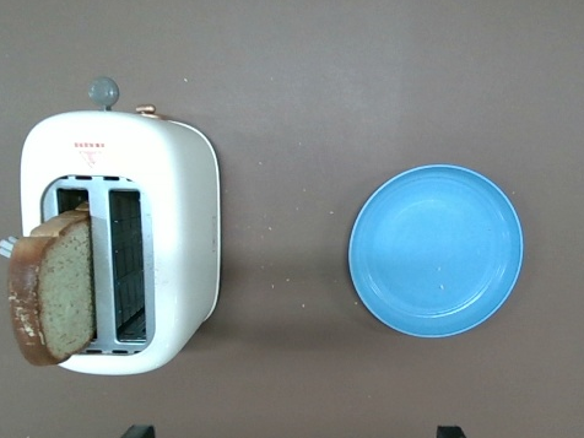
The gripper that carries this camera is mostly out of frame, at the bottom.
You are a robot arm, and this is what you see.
<question>how far to the bread slice at (x=49, y=271) from the fingertips
Round it.</question>
<answer>Approximately 0.25 metres.</answer>
<question>how far is the blue plate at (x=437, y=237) away from the gripper tips
Round it.</question>
<answer>Approximately 0.42 metres.</answer>
<question>distance left right from fingers to the toaster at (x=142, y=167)? Round it.</question>
<answer>0.14 metres to the left.</answer>
<question>How far should the end effector advance along its axis to be level with the toaster? Round it.</question>
<answer>Approximately 0.22 metres.</answer>
